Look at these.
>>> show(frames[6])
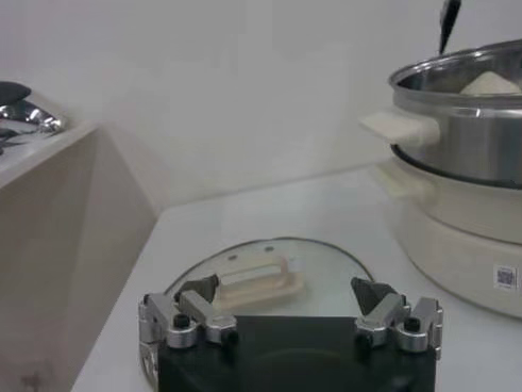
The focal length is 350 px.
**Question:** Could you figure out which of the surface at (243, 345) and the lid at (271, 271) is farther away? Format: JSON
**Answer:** {"value": "lid at (271, 271)"}

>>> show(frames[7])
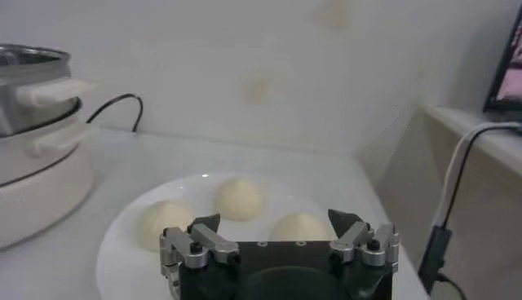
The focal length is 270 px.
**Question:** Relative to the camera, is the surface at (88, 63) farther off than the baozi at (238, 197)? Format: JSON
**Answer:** {"value": true}

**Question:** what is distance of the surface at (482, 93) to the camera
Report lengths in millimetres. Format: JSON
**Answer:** {"value_mm": 631}

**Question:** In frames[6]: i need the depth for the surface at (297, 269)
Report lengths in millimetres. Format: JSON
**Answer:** {"value_mm": 466}

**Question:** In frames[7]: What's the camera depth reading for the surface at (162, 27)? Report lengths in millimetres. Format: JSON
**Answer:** {"value_mm": 587}

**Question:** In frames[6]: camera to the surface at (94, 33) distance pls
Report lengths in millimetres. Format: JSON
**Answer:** {"value_mm": 618}

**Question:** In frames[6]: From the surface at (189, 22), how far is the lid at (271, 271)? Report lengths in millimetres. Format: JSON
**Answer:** {"value_mm": 458}

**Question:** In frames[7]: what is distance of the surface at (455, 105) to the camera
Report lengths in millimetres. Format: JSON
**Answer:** {"value_mm": 644}

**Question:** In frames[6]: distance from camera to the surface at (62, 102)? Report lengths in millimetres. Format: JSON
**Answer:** {"value_mm": 666}

